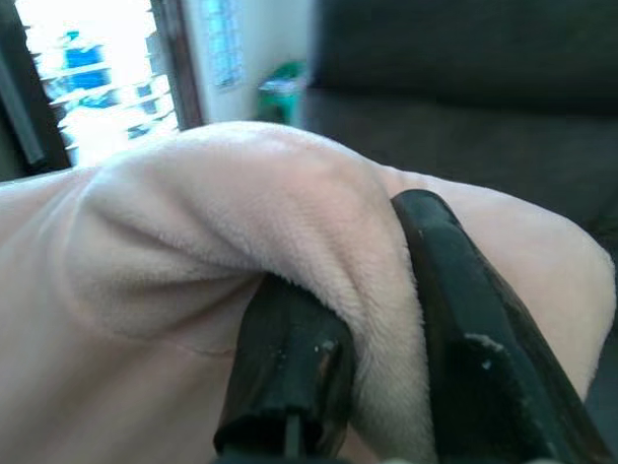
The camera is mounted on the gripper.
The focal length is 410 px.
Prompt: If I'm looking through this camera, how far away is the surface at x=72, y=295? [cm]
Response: 7.4 centimeters.

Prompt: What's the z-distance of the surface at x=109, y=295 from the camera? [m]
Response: The camera is 0.072 meters from the surface at x=109, y=295.

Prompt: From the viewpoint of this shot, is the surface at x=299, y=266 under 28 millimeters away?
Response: No

